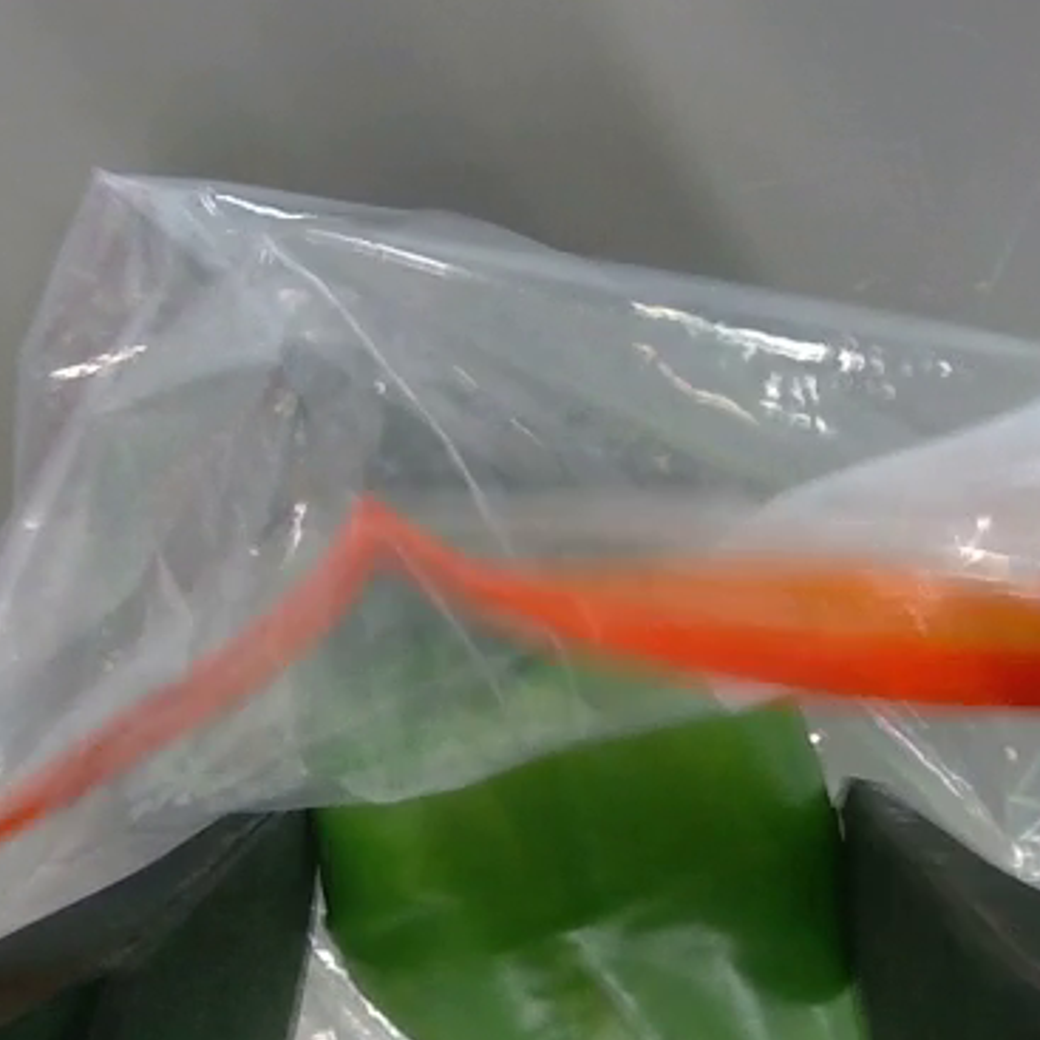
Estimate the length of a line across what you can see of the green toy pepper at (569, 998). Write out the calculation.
Physical size ≈ 5.3 cm
Edge pixels: (413, 1038), (836, 932)
Size in the image = √((836 - 413)² + (1038 - 932)²) = 436 px
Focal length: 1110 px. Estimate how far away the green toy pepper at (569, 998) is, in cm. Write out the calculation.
Distance = focal length · physical size / size in the image = 1110 · 5.3 / 436 = 13.5 cm
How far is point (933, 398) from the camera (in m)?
0.195
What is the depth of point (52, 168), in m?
0.167
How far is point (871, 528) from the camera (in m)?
0.195
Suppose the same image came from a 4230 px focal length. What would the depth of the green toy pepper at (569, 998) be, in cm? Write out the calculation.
Distance = focal length · physical size / size in the image = 4230 · 5.3 / 436 = 51.4 cm
